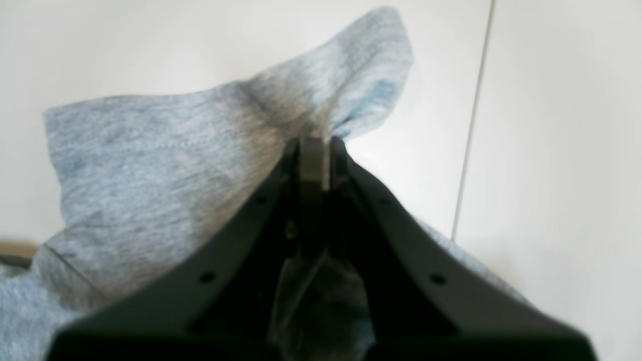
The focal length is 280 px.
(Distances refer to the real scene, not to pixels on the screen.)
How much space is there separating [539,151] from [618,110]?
0.133 feet

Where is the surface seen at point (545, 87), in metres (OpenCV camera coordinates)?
(0.100, -0.041, 0.122)

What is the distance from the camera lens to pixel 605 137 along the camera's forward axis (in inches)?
4.79

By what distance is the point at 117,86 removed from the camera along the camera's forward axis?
0.123 meters

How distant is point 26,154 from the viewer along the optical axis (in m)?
0.124

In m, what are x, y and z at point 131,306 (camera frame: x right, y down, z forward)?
(-0.034, 0.023, 0.049)

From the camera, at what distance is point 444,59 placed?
4.77 inches

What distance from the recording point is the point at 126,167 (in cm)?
11.6

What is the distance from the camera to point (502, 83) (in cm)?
12.2

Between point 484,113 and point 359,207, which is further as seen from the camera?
point 484,113

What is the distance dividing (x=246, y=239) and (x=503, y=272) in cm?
11.6

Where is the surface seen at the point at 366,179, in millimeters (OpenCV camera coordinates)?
(15, 0, 92)

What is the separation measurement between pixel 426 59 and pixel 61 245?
176mm

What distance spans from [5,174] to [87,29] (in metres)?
0.077

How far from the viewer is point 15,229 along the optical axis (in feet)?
0.401

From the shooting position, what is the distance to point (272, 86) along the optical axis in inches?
4.68

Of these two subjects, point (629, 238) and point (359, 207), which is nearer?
point (359, 207)

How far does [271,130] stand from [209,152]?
0.091 feet

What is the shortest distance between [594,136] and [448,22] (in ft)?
0.272

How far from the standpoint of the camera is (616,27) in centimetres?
12.1
